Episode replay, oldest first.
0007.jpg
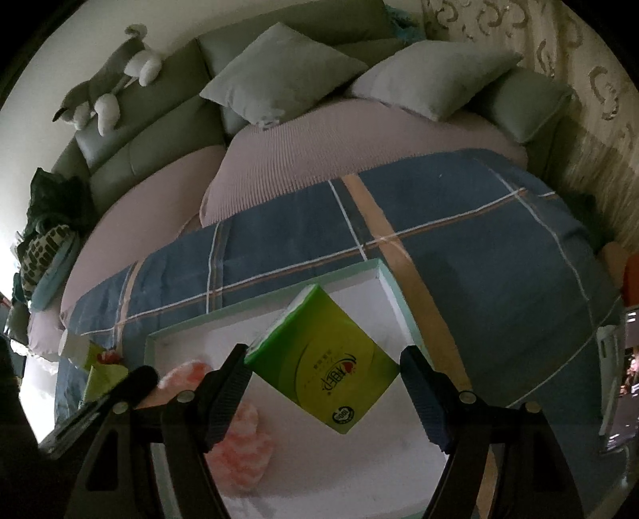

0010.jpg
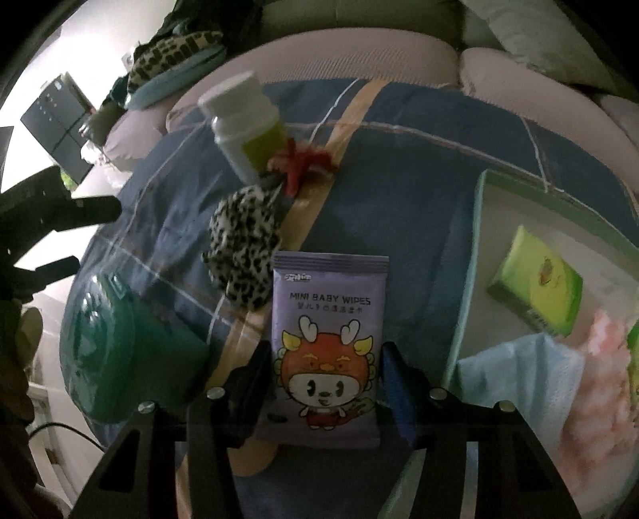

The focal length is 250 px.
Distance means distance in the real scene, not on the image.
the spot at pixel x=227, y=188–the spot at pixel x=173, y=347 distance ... 15.7 centimeters.
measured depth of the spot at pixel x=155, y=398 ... 11.4 centimeters.
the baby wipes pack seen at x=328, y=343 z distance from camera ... 10.3 centimeters.
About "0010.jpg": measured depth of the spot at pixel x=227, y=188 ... 21.3 centimeters.
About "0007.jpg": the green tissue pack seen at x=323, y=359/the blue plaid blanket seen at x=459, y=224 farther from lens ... The blue plaid blanket.
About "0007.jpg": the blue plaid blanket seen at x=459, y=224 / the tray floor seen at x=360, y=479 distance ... 28.6 centimeters.
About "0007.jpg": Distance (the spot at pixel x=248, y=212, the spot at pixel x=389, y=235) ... 23.0 centimeters.
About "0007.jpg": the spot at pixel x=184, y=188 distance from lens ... 55.0 centimeters.
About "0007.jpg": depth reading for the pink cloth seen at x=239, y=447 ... 14.9 centimeters.
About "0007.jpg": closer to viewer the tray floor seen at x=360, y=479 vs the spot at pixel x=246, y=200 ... The tray floor seen at x=360, y=479.
